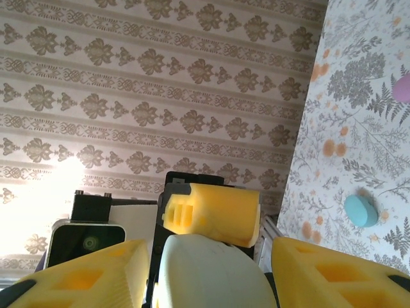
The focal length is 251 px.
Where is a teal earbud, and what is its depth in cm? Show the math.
Pixel: (360, 210)
Edge pixels: (350, 219), (369, 203)
Span in the image = √((369 − 350)² + (219 − 203)²) = 25 px
Physical span ≈ 4.3 cm
Distance from the camera = focal length × physical span ÷ span in the image = 251 × 4.3 ÷ 25 = 43.2 cm
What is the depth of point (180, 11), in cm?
65.8
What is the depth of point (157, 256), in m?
0.162
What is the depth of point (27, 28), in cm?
61.8
